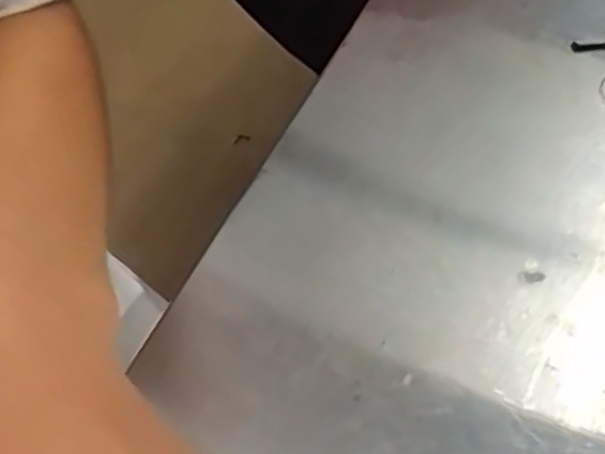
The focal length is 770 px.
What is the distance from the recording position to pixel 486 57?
426 mm

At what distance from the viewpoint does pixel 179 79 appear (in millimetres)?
1393

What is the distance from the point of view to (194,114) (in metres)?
1.405

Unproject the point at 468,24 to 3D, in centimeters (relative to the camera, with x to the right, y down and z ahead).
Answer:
(9.8, -12.0, 44.3)

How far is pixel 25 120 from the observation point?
0.312 metres

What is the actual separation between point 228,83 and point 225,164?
0.149m

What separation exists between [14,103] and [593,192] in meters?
0.249

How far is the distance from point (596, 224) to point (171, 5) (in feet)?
3.712

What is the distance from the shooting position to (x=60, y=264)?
0.248m

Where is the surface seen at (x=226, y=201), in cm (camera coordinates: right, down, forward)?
(-13.5, -4.7, 142.5)

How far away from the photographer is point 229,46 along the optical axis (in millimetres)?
1326

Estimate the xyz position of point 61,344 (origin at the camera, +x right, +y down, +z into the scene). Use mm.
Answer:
(-67, 33, 224)

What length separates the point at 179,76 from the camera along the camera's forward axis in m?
1.392

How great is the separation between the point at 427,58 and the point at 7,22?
21.4cm

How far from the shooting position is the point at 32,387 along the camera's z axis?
8.42 inches

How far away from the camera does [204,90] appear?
138.2cm
